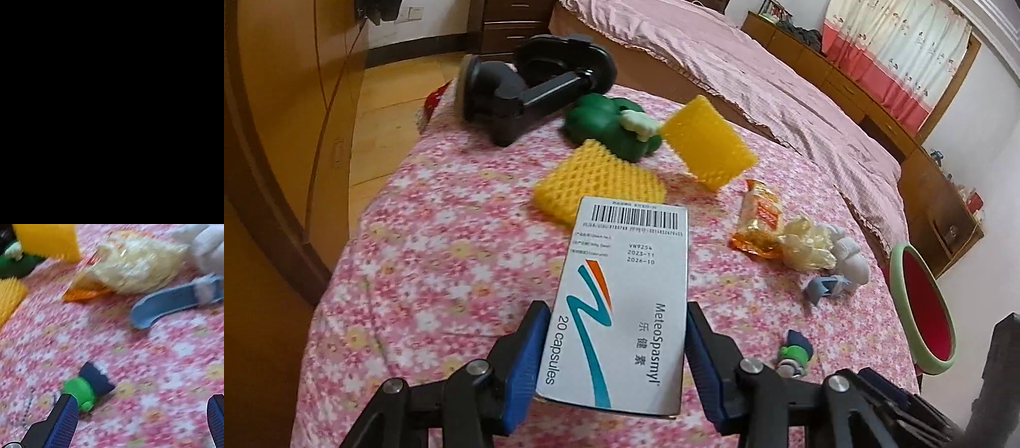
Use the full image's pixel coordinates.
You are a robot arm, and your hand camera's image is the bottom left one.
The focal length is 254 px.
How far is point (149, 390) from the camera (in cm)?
15.7
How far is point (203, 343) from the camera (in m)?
0.168
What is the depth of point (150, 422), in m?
0.144
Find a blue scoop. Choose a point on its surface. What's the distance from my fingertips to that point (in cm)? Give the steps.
Where the fingertips would meet: pixel (147, 403), depth ≈ 12.9 cm
Blue scoop: pixel (175, 301), depth ≈ 18.8 cm
Forward = object depth - fingertip depth = 18.8 - 12.9 = 5.9 cm
Right of the fingertips ≈ 2.2 cm
Down from the fingertips ≈ -6.0 cm
Total distance = sqrt(forward^2 + right^2 + down^2) = sqrt(5.9^2 + 2.2^2 + (-6.0)^2) = 8.7 cm
